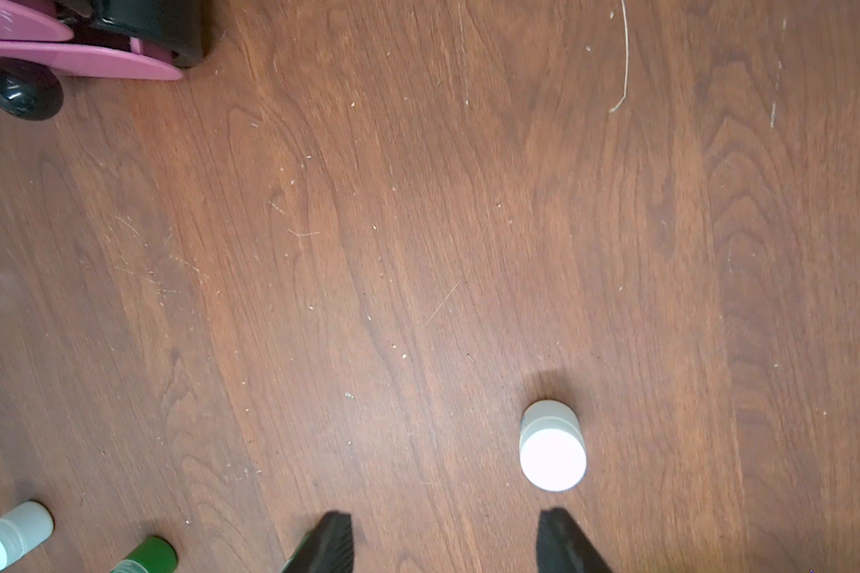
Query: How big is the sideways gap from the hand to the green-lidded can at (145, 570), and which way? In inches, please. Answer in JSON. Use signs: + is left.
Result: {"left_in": 8.8}
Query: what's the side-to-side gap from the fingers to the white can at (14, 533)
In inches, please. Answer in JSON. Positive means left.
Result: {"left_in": 13.2}
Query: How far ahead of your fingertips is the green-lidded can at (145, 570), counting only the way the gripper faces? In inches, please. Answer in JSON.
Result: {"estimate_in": 4.8}
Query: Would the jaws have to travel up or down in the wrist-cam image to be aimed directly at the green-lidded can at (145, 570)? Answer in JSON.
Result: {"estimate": "down"}
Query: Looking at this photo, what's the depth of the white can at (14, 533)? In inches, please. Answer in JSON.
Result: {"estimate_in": 12.4}
